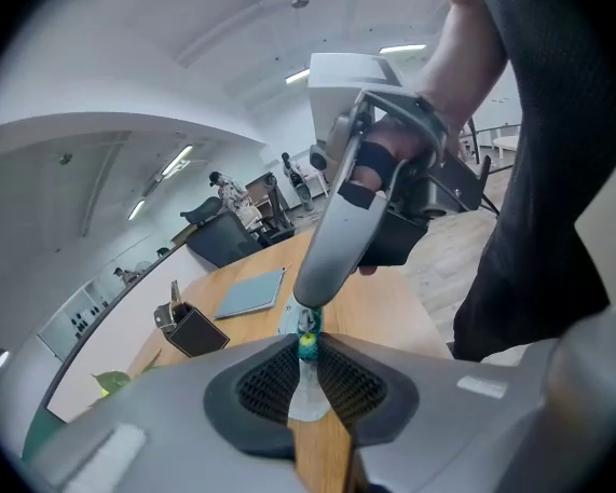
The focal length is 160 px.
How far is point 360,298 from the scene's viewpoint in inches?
11.32

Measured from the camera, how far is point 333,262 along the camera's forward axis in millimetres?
100

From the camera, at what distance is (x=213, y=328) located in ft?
0.991

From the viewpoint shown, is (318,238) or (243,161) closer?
(318,238)

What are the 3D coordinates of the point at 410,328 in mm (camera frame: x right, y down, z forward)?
(148, 118, 196)

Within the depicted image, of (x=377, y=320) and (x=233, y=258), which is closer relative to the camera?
(x=377, y=320)

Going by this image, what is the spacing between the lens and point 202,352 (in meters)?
0.268

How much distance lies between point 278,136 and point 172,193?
3.530 meters

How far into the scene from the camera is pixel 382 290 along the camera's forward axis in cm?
27.9

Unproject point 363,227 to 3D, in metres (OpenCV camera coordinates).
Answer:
(0.034, -0.012, 0.099)

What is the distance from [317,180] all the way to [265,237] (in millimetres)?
2819

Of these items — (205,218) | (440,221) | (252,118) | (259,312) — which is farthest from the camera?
(252,118)

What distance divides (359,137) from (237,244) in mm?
1263

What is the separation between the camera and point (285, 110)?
10.867 ft

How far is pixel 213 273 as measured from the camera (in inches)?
31.28

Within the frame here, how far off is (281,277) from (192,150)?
477.4cm

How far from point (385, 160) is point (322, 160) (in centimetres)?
6.1

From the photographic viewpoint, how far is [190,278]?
33.62 inches

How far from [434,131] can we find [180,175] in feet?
18.516

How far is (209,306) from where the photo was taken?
19.75 inches

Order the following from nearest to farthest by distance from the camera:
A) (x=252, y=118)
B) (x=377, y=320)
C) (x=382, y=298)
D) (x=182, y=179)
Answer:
(x=377, y=320) < (x=382, y=298) < (x=252, y=118) < (x=182, y=179)

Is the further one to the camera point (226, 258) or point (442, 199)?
point (226, 258)

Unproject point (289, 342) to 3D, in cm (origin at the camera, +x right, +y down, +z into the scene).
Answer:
(-0.9, 4.8, 7.4)
